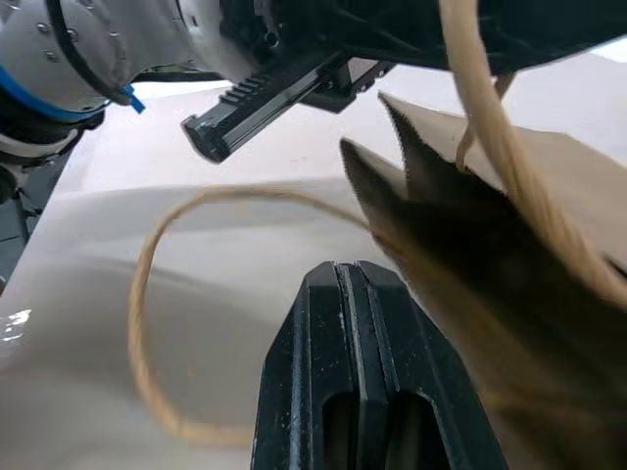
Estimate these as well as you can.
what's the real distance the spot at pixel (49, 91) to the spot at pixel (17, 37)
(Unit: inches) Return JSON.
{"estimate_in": 0.9}

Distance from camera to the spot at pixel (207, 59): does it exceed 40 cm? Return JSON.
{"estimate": false}

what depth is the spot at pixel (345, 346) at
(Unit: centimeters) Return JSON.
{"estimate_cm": 6.3}

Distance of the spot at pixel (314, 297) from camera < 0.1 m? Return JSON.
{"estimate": true}

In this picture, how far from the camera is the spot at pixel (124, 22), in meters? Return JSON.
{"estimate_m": 0.155}

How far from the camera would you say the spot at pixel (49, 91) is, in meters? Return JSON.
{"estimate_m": 0.176}

